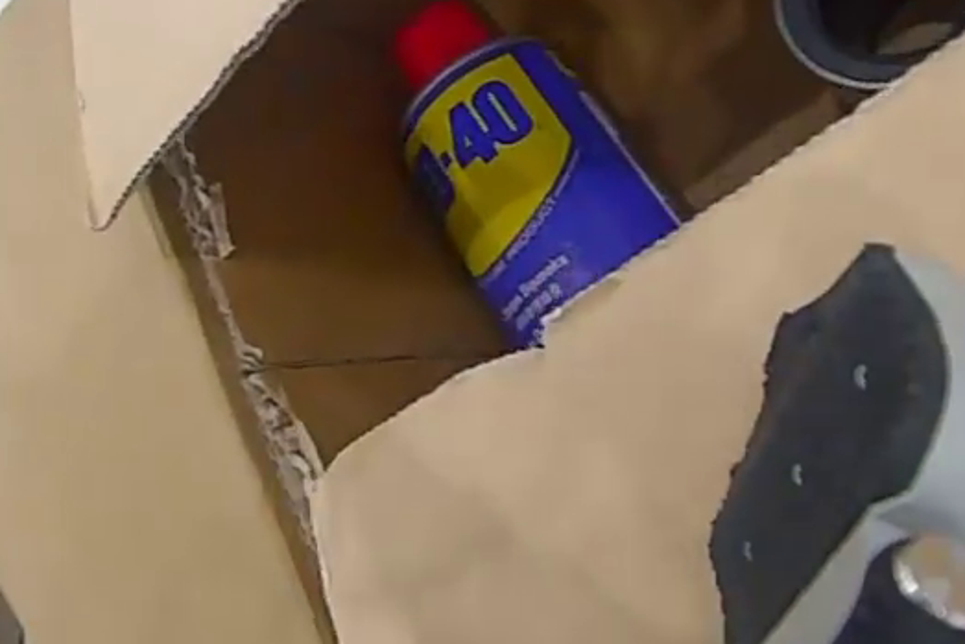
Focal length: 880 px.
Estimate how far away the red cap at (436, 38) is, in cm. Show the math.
Physical span ≈ 3.4 cm
Edge pixels: (398, 65), (479, 10)
Apparent span = √((479 - 398)² + (65 - 10)²) = 98 px
Depth = focal length × physical span / apparent span = 880 × 3.4 / 98 = 30.5 cm
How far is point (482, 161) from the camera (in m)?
0.273
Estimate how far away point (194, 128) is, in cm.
24.0
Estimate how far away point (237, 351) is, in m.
0.206
